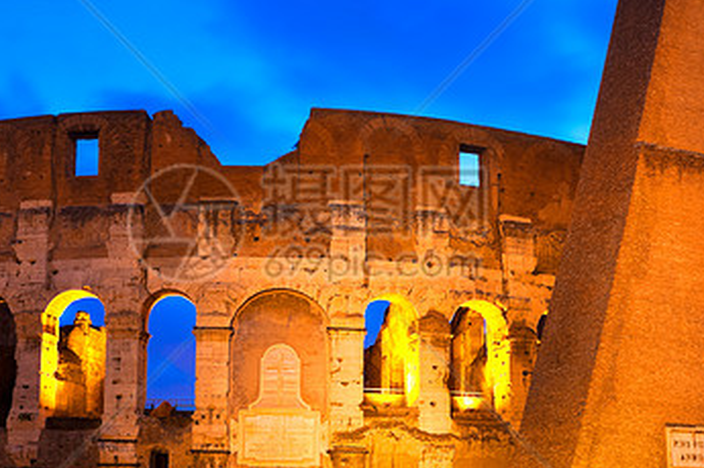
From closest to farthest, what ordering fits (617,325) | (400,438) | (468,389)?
(617,325), (400,438), (468,389)

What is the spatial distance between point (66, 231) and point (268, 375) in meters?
6.21

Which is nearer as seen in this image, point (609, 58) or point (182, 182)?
point (609, 58)

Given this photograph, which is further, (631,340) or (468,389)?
(468,389)

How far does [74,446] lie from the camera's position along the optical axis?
23175 millimetres

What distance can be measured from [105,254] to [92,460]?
495 centimetres

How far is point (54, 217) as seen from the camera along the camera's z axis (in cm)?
2441

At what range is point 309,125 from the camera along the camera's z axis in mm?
24296

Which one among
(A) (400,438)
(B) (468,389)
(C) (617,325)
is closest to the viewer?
(C) (617,325)

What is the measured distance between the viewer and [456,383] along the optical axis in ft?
99.6

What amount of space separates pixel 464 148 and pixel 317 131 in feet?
12.5

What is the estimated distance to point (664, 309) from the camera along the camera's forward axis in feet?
56.6

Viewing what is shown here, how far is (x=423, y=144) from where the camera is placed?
2462cm

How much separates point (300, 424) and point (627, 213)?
975 centimetres

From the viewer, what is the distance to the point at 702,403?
17.3 m

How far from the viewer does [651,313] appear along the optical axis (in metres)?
17.1

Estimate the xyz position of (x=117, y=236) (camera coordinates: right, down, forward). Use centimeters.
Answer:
(-583, 6, 2397)

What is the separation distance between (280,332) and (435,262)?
4219 millimetres

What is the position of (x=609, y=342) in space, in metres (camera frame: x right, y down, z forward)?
(4.29, 1.82, 16.68)

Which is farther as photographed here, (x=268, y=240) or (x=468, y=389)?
(x=468, y=389)

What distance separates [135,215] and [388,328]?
28.3 feet

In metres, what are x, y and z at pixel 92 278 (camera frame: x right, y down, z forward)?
(-6.39, 1.11, 23.79)

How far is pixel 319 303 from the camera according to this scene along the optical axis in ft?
77.8
